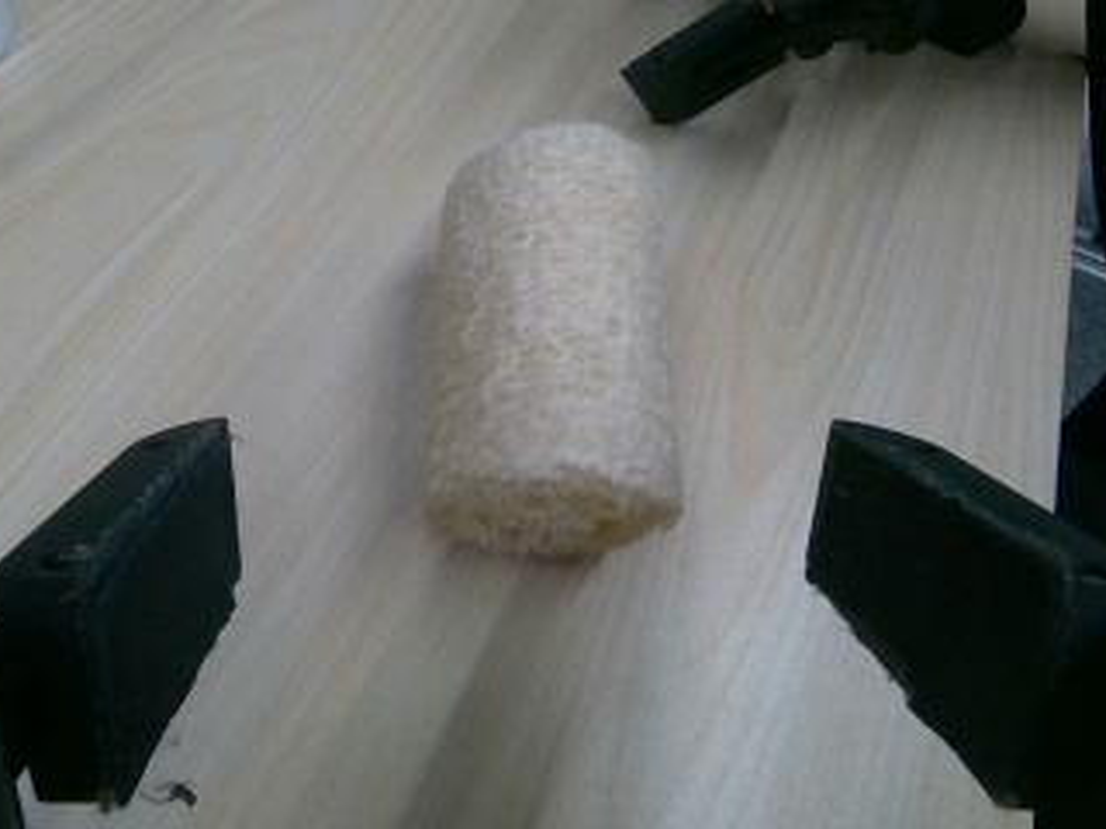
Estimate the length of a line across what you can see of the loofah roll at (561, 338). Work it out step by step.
True size ≈ 4.2 cm
Edge pixels: (433, 338), (661, 338)
Size in pixels = 661 - 433 = 228 px
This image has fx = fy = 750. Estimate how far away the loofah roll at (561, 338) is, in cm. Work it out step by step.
Distance = focal length * true size / size in pixels = 750 * 4.2 / 228 = 13.8 cm
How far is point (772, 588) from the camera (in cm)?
16.0
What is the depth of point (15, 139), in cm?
20.3
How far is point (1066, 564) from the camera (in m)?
0.063
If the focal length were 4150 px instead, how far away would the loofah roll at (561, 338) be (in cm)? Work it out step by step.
Distance = focal length * true size / size in pixels = 4150 * 4.2 / 228 = 76.4 cm
